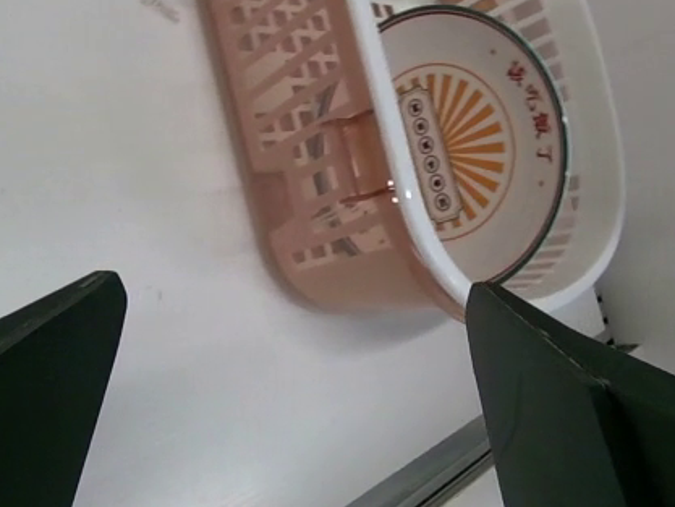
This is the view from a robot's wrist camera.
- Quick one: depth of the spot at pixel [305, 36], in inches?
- Estimated at 14.6 inches.
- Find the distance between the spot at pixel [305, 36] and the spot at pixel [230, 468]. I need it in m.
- I get 0.275 meters.
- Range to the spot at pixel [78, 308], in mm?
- The spot at pixel [78, 308] sits about 123 millimeters away.
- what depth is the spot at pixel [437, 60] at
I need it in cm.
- Roughly 42.7 centimeters from the viewpoint.
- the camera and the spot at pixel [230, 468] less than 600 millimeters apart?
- yes
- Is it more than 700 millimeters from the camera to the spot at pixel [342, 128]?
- no
